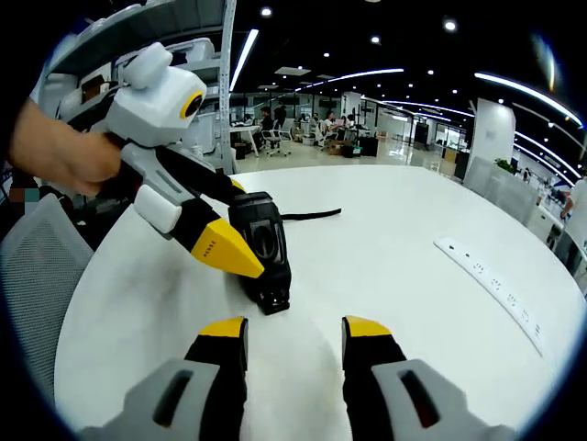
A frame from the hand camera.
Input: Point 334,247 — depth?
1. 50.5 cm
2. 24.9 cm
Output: 2
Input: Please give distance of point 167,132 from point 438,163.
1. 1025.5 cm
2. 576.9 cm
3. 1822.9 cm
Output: 2
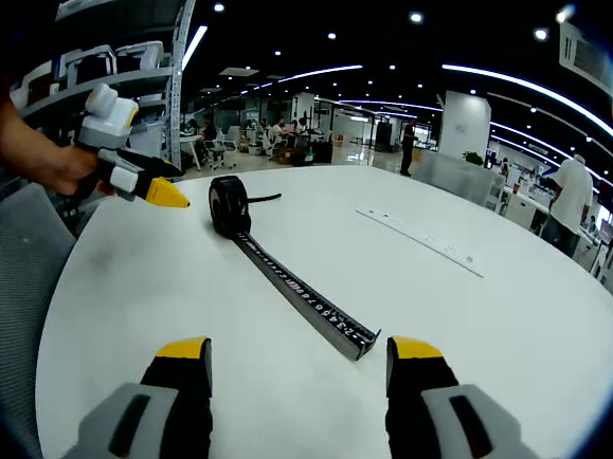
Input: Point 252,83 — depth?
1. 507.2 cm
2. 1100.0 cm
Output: 1
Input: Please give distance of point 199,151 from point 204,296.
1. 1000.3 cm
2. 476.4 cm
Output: 2
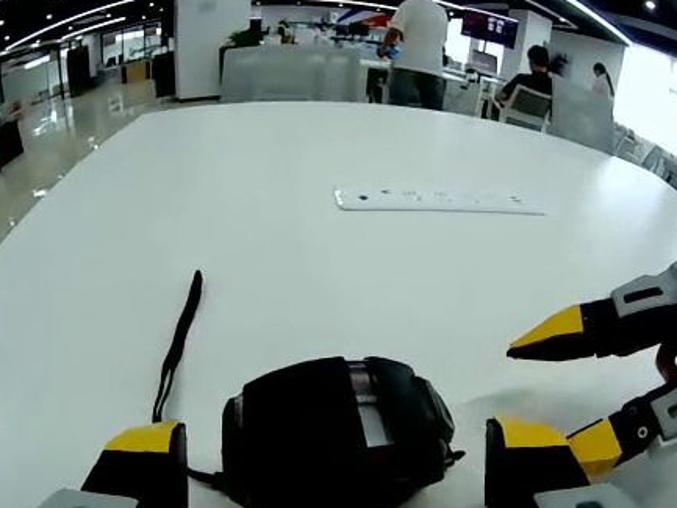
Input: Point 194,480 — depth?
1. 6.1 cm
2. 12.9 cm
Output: 2
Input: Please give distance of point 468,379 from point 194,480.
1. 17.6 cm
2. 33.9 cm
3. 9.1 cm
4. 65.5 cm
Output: 1
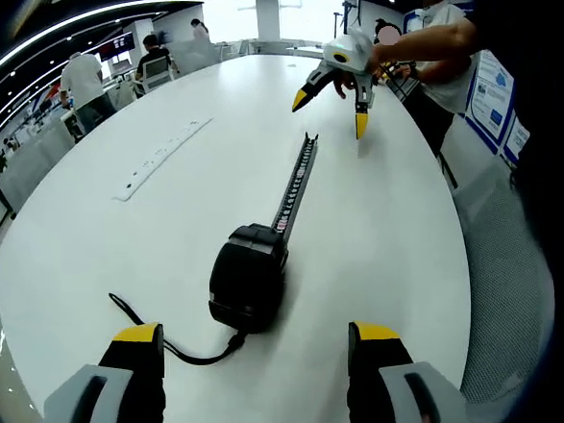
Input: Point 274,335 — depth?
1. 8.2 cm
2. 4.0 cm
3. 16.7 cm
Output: 3
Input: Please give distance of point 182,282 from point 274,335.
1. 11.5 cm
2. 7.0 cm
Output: 1
